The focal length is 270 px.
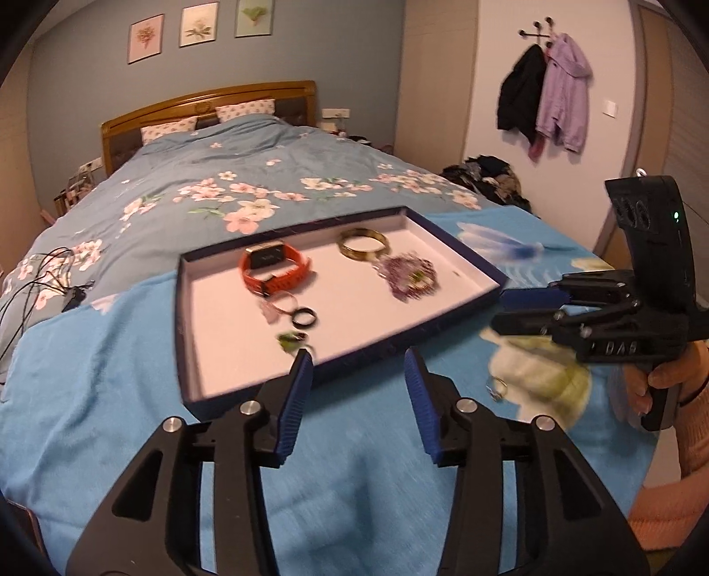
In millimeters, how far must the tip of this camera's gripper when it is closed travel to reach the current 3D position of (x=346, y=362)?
50

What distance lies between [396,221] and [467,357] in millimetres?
222

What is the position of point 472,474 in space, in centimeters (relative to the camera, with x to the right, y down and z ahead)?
(2.7, 4.5, 5.0)

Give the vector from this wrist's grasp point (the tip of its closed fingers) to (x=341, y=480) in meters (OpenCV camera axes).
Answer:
(-0.009, 0.080, 0.000)

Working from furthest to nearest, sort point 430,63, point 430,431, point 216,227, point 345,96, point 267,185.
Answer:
point 345,96, point 430,63, point 267,185, point 216,227, point 430,431

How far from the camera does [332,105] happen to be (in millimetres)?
1998

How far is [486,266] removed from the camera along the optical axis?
10.67 inches

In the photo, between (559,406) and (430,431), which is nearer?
(430,431)

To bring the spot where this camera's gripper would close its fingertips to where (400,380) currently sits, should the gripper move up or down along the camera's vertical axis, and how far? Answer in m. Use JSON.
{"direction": "down", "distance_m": 0.035}

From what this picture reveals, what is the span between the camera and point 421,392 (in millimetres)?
90

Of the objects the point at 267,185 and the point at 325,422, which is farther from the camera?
the point at 267,185

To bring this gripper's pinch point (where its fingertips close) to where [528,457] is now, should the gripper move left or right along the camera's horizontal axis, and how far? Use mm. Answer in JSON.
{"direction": "right", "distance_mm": 51}

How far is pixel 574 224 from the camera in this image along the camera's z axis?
1.179m

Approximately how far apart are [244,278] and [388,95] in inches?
103.85

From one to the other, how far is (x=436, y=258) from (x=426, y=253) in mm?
14

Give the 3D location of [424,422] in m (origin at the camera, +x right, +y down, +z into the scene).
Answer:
(0.022, 0.046, 0.081)

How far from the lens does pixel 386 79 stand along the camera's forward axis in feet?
6.597

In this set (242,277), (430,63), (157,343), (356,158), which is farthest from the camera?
(430,63)

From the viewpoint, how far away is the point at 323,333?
0.222 m

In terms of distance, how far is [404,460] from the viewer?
0.467 ft

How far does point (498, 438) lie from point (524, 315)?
124 millimetres

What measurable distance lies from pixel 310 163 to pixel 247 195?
1.632 feet

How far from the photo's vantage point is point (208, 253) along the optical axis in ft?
0.873

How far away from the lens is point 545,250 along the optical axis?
1.198 ft

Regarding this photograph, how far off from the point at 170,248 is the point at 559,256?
0.669 metres

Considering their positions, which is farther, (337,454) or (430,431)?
(337,454)

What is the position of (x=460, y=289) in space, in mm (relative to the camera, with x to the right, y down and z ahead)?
(110, 4, 278)
